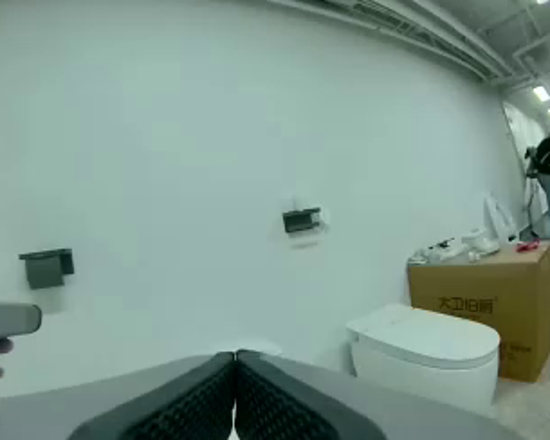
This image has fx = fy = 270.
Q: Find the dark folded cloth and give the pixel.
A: I don't see a dark folded cloth.
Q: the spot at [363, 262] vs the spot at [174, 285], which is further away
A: the spot at [363, 262]
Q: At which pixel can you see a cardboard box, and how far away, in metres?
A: [485, 287], 1.30 m
